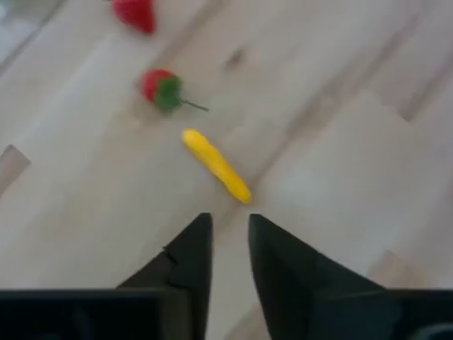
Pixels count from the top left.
> gap between jaw tips and the strawberry near x=138, y=20? In cm, please.
18.2 cm.
> How far from the camera would you say the yellow banana is? In cm, please.
22.1 cm.
> Which way, and how far, should the hand shift sideways to be centered on the yellow banana? In cm, please.
0.7 cm to the left.
